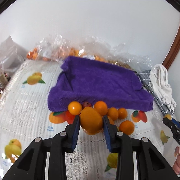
<question>Which sits in front relative to the camera, the large orange fruit located at (91, 122) or the purple towel located at (99, 83)?</question>
<answer>the large orange fruit</answer>
<question>Tell me how wide the large orange fruit located at (91, 122) is.</question>
<answer>3.8 centimeters</answer>
<question>What distance is there between the large orange fruit located at (91, 122) and the purple towel located at (99, 83)?</question>
<answer>21.8 centimeters</answer>
